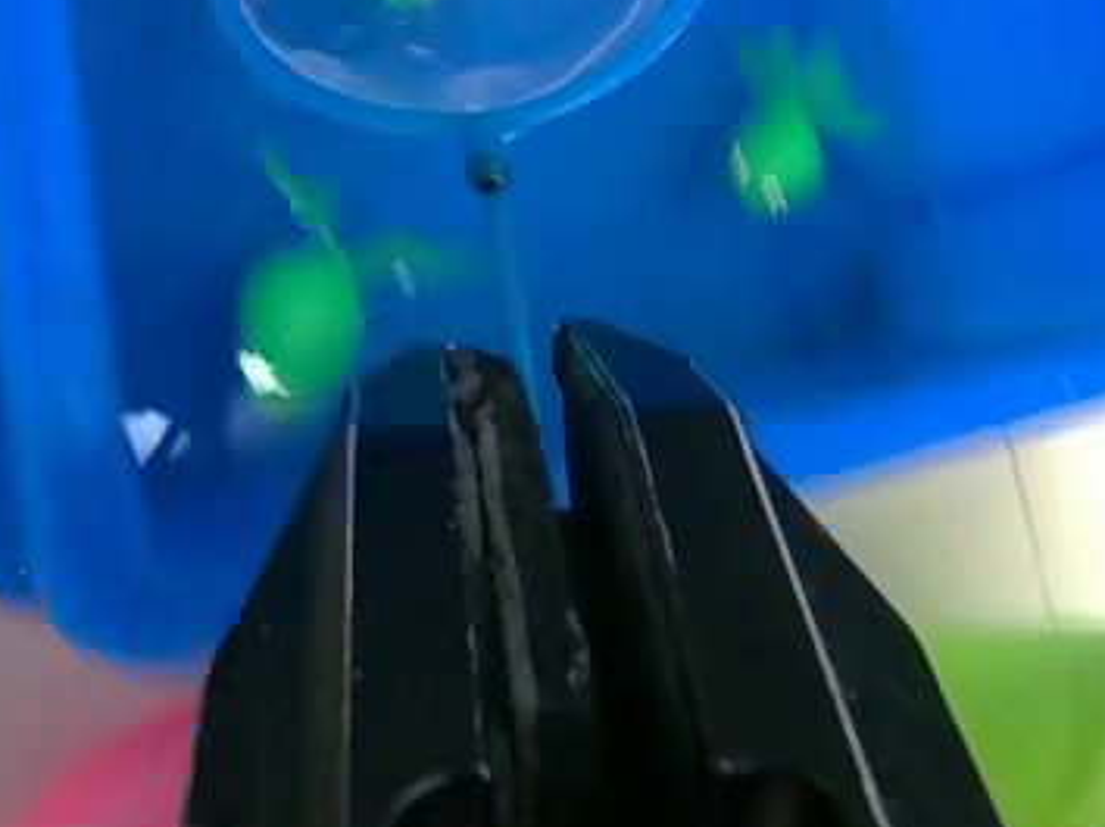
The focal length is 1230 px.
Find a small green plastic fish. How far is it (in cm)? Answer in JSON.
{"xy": [803, 110], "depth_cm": 25.3}
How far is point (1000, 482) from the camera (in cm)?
27.1
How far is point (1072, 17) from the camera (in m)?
0.224
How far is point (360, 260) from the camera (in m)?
0.199
